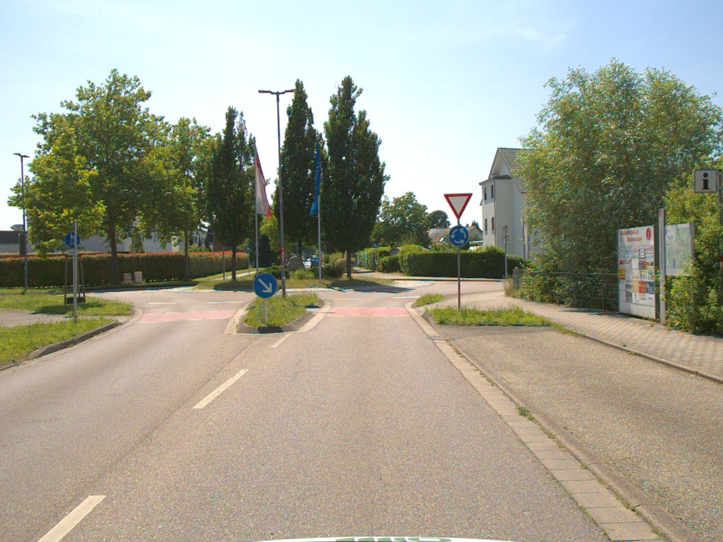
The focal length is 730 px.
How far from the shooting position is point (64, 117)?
52.4 m

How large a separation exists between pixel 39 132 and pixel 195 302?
89.2ft

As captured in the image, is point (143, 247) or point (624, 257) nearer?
point (624, 257)

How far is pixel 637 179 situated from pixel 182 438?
16.7 meters

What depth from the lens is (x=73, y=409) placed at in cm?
825

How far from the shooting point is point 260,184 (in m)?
41.6

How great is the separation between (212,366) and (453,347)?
4997 mm

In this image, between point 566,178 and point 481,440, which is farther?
point 566,178

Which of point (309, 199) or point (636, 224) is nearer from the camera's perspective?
point (636, 224)

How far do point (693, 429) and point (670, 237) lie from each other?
9618 mm

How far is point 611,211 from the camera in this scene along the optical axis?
19.8 m

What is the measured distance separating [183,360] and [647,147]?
14.2 meters

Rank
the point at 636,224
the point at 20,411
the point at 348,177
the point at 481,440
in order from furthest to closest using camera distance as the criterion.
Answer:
the point at 348,177 > the point at 636,224 > the point at 20,411 > the point at 481,440

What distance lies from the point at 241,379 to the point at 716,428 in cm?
582

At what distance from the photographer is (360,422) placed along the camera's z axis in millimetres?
7205

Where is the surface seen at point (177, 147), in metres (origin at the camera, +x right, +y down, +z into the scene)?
(-14.16, -9.13, 56.12)

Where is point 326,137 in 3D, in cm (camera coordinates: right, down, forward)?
(-204, -742, 4261)

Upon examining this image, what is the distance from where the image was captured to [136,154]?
173 feet

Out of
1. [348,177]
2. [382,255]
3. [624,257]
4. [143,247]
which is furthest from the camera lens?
[382,255]

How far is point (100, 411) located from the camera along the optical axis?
26.0 feet

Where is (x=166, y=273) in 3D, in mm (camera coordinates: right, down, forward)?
(-18213, 185, 67856)

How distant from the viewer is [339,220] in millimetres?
42261

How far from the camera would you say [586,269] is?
73.4 ft
